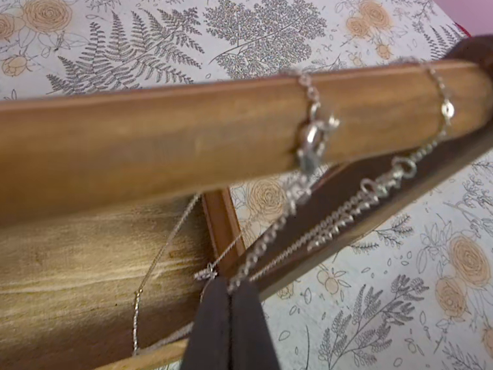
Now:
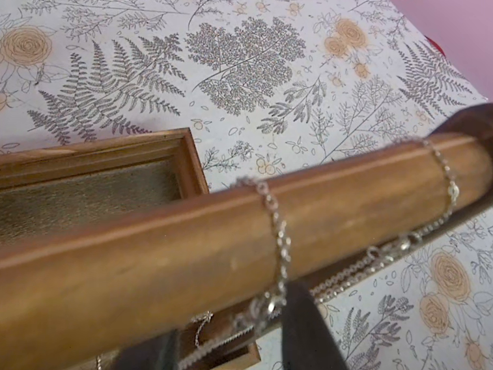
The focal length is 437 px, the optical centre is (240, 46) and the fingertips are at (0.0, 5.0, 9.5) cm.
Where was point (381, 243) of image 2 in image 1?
[371, 166]
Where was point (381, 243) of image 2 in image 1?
[372, 166]
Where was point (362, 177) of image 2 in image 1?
[347, 84]
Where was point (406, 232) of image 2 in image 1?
[397, 154]
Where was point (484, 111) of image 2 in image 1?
[488, 38]
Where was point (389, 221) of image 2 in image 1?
[373, 131]
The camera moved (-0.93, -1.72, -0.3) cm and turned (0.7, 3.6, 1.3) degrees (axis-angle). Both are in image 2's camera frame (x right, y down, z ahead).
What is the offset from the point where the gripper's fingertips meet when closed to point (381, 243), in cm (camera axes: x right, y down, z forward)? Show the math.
Match in image 1: (371, 166)
Lens distortion: small
Corrected for the turn = (371, 166) rotated by (-0.7, -3.6, -1.3) degrees = (345, 167)
Disparity in y = 167 - 243 = -76 px
Pixels from centre = 167 - 46 = 121 px
Depth = (focal length * move down - pixels from centre * move ahead) / disparity = (437 * (-1.72) - 121 * (-0.3)) / (-76) = (-751.64 - (-36.3)) / (-76) = -715.34 / (-76) = 9.4 cm
Right of the camera ~ 3.0 cm
Down from the camera ~ 4.0 cm
Offset = (right, down, depth) - fingertips = (3.0, 4.0, 9.4) - (0.0, 5.0, 9.5) = (3.0, -1.0, -0.1) cm
Would the fingertips close on that exact spot? maybe
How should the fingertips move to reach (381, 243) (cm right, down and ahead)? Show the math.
Match in image 1: (372, 166)
Lens distortion: small, but non-square pixels can throw off triangulation
Estimated depth ~ 9.1 cm
Right of the camera ~ 3.0 cm
Down from the camera ~ 3.8 cm
Offset = (right, down, depth) - fingertips = (3.0, 3.8, 9.1) - (0.0, 5.0, 9.5) = (3.0, -1.2, -0.4) cm
Would the fingertips close on that exact spot? maybe
